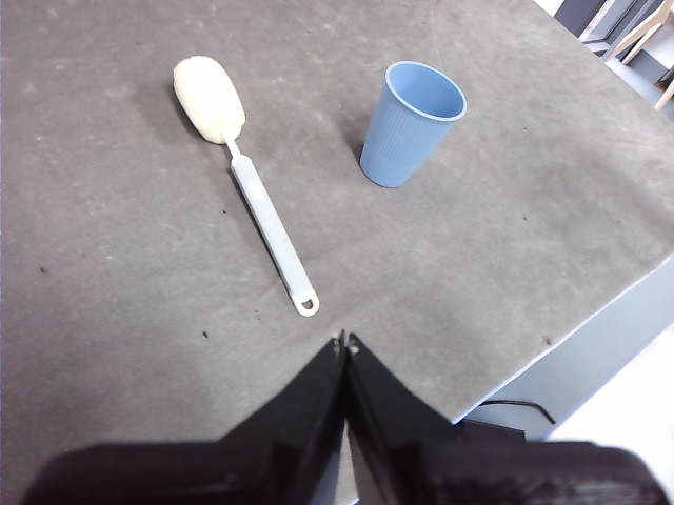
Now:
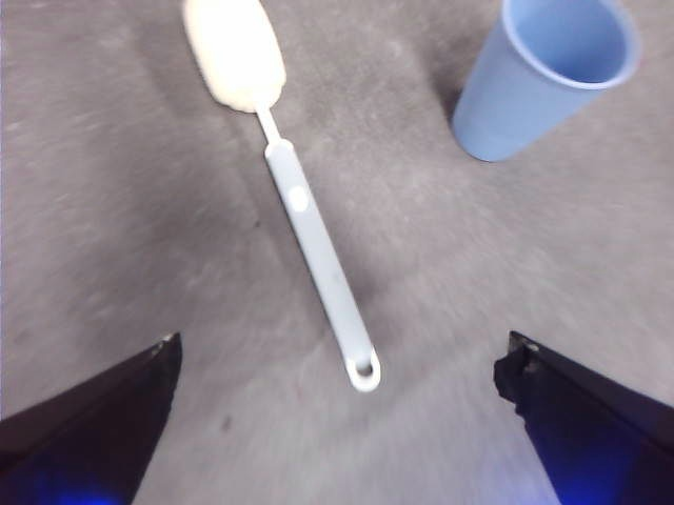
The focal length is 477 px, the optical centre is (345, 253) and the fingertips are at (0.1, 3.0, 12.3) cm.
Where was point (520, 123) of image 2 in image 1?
[404, 150]
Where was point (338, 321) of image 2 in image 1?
[286, 271]
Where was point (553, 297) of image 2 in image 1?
[435, 269]
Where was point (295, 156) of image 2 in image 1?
[252, 165]
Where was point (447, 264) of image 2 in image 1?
[362, 245]
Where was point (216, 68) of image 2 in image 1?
[196, 108]
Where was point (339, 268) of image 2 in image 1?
[287, 236]
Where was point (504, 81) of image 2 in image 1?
[390, 120]
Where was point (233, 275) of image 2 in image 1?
[207, 241]
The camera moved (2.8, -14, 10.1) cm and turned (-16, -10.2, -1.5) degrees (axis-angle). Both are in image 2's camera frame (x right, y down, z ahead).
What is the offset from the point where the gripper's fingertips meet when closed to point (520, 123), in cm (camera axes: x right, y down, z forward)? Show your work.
Same point in image 1: (404, 150)
Lens distortion: small
With the camera's turn undone = (404, 150) rotated by (16, 10.2, 1.5) degrees = (511, -8)
Shift in y = -8 - 123 = -131 px
Pixels from centre = -8 - 253 = -261 px
Depth = (focal length * move down - pixels from centre * move ahead) / shift = (477 * (-14) - (-261) * 10.1) / (-131) = (-6678 - (-2636.1)) / (-131) = -4041.9 / (-131) = 30.9 cm
Right of the camera = (x - centre x) * depth / focal length = (520 - 345) * 30.9 / 477 = 11.3 cm
Down from the camera = (y - centre y) * depth / focal length = (123 - 253) * 30.9 / 477 = -8.4 cm
Offset = (right, down, depth) - fingertips = (11.3, -8.4, 30.9) - (0.1, 3.0, 12.3) = (11.2, -11.4, 18.6) cm
Between the fingers? no
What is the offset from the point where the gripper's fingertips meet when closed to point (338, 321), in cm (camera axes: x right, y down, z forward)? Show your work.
Same point in image 1: (286, 271)
Lens distortion: small
With the camera's turn undone = (286, 271) rotated by (16, 10.2, 1.5) degrees = (373, 135)
Shift in y = 135 - 321 = -186 px
Pixels from centre = 135 - 253 = -118 px
Depth = (focal length * move down - pixels from centre * move ahead) / shift = (477 * (-14) - (-118) * 10.1) / (-186) = (-6678 - (-1191.8)) / (-186) = -5486.2 / (-186) = 29.5 cm
Right of the camera = (x - centre x) * depth / focal length = (338 - 345) * 29.5 / 477 = -0.4 cm
Down from the camera = (y - centre y) * depth / focal length = (321 - 253) * 29.5 / 477 = 4.2 cm
Offset = (right, down, depth) - fingertips = (-0.4, 4.2, 29.5) - (0.1, 3.0, 12.3) = (-0.5, 1.2, 17.2) cm
Between the fingers? no
